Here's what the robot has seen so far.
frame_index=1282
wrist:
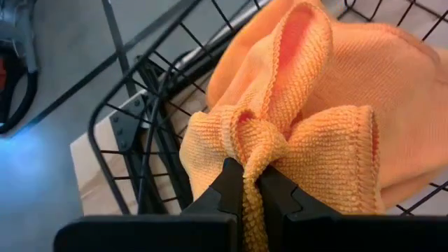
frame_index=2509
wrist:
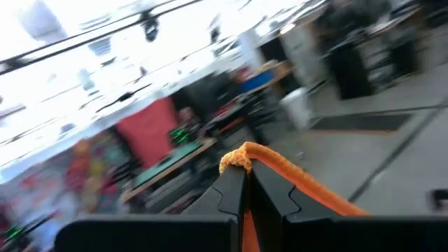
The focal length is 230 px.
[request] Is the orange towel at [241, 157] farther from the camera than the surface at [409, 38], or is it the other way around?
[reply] the surface at [409, 38]
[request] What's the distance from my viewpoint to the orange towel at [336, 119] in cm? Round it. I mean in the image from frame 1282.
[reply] 9 cm
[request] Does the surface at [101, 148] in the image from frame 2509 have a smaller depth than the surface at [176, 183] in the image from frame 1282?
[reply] no
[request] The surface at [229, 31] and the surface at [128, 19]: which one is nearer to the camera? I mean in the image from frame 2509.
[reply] the surface at [128, 19]
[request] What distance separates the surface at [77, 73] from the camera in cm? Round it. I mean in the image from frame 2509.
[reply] 396 cm
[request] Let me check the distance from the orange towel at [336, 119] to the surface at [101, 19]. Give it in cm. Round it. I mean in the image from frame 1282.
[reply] 210 cm
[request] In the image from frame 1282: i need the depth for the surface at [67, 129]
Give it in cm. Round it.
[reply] 167 cm
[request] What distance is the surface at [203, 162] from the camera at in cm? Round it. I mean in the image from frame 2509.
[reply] 333 cm
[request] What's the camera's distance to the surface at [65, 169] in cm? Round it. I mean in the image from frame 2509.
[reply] 382 cm
